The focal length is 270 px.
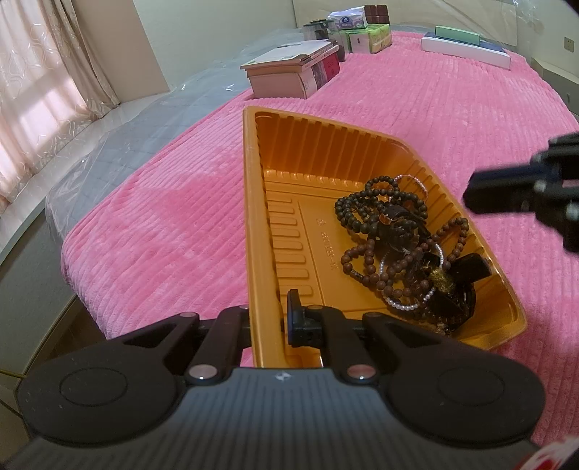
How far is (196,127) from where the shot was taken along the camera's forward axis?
0.605 m

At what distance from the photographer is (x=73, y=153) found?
1.005 metres

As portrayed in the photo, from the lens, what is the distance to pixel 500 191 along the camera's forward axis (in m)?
0.131

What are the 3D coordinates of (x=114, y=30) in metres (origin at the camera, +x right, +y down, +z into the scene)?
(-0.896, -1.052, 0.909)

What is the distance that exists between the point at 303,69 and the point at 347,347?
23.83 inches

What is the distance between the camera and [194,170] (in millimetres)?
454

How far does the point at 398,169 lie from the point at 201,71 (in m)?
1.268

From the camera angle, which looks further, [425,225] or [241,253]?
[241,253]

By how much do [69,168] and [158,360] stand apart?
1.126 m

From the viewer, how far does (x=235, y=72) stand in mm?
918

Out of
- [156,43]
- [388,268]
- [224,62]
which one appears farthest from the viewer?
[224,62]

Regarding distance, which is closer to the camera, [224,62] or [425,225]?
[425,225]

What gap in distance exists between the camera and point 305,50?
55.3cm

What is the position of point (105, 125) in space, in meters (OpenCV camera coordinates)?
(-0.964, -0.560, 1.135)

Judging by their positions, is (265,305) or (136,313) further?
(136,313)

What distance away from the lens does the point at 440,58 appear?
0.662 meters

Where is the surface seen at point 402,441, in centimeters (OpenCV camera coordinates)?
(2.3, 4.1, 3.6)

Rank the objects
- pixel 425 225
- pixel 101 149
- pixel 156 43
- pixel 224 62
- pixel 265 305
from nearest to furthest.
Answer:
pixel 265 305, pixel 425 225, pixel 101 149, pixel 156 43, pixel 224 62

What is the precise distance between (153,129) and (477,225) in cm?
83.3

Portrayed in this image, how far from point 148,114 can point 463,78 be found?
104.9cm

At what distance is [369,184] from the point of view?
0.949 ft

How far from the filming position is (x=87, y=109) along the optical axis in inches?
50.14

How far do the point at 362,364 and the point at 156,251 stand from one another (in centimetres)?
32.7
